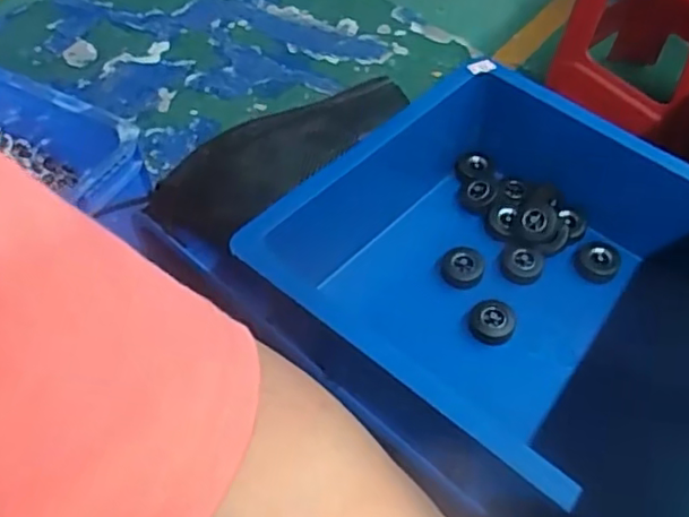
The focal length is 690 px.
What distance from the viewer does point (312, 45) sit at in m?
1.651

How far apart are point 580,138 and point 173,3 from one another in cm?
154.3

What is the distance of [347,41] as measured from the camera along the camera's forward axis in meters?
1.644

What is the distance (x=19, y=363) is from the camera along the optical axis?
15.8 centimetres

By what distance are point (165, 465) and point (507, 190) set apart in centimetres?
54.6

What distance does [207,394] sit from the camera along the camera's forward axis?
18.4cm

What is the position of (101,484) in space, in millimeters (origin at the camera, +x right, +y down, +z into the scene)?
(-58, 54, 171)

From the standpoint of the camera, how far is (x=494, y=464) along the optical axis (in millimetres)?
412

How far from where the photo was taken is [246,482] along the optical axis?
0.621ft

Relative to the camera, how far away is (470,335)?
589 millimetres

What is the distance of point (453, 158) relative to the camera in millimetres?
696

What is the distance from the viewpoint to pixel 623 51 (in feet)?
5.269

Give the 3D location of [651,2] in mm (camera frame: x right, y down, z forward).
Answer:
(671, -560, 1465)

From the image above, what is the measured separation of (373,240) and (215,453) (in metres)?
0.492

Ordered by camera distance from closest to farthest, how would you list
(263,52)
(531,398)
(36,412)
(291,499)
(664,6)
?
(36,412)
(291,499)
(531,398)
(664,6)
(263,52)

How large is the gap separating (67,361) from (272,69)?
4.918 ft

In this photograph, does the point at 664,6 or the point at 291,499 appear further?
the point at 664,6

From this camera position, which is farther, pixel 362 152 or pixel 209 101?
pixel 209 101

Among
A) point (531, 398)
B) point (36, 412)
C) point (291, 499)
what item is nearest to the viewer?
point (36, 412)

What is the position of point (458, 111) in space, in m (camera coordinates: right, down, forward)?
(0.112, -0.143, 0.668)

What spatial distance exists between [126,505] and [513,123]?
1.808ft

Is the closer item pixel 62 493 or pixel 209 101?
pixel 62 493

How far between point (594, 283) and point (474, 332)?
0.412 ft
